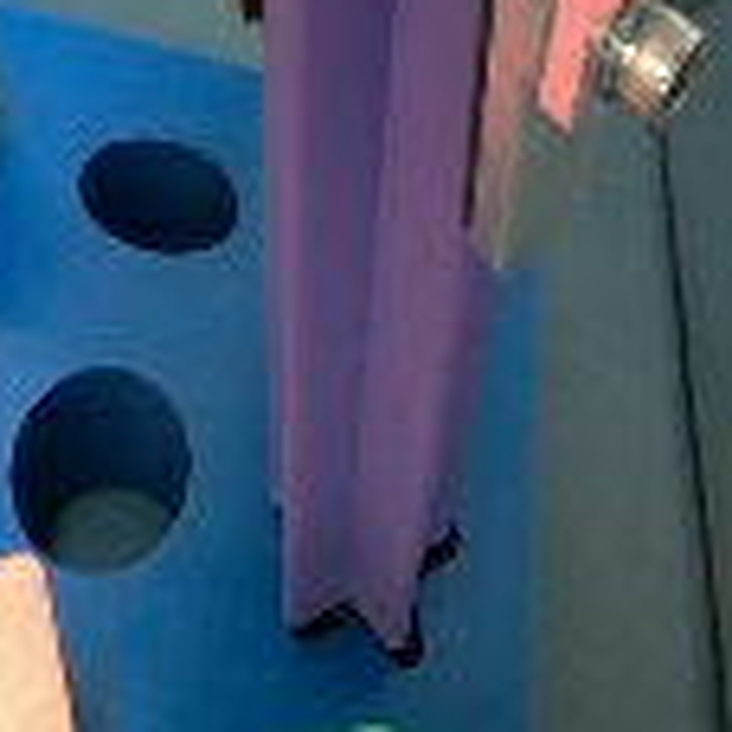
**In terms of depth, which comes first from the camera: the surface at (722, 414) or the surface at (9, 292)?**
surface at (9, 292)

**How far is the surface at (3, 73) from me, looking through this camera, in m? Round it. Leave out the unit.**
0.29

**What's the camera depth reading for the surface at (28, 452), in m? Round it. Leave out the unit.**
0.25

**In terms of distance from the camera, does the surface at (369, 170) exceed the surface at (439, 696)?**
No

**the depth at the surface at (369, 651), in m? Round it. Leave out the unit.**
0.24

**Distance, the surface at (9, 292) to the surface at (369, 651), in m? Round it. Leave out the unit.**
0.12

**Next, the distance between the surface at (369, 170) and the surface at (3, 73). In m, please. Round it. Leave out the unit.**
0.18

